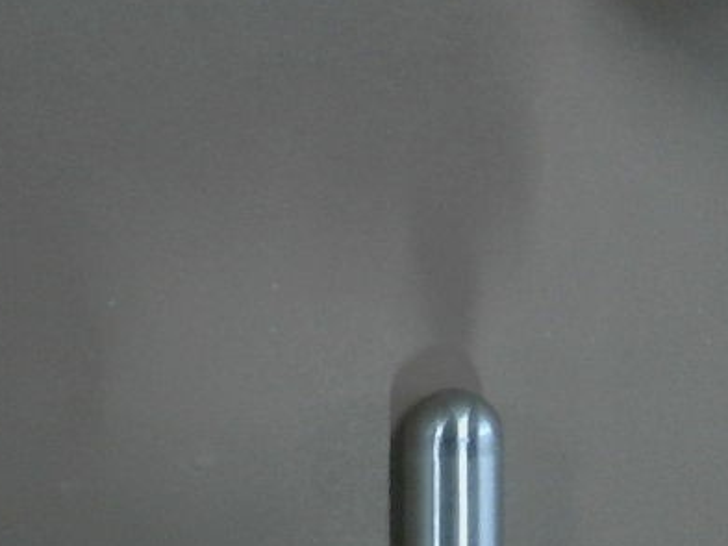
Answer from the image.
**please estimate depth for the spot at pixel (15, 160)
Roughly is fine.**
20 cm

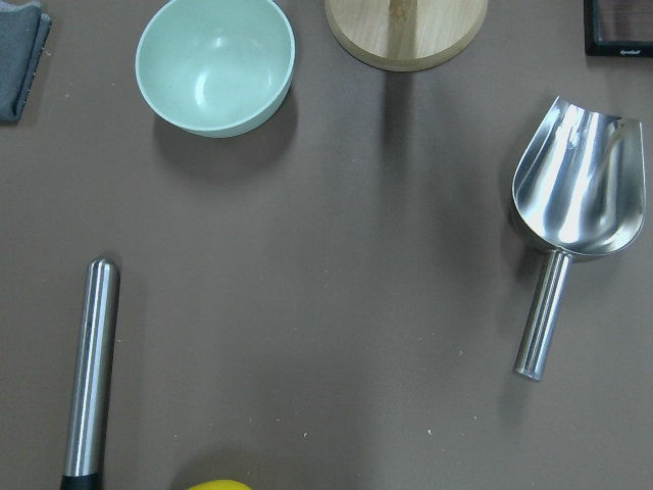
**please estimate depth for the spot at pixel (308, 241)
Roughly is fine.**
41 cm

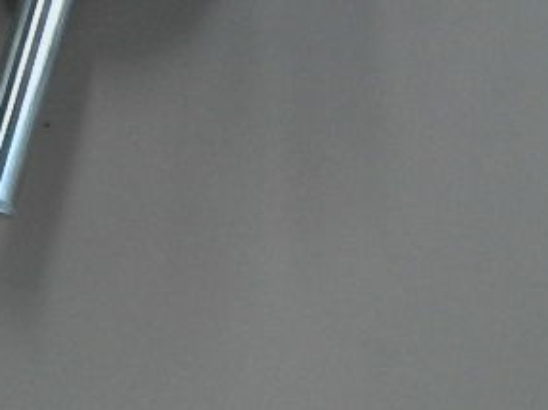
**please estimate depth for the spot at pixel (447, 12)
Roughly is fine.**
37 cm

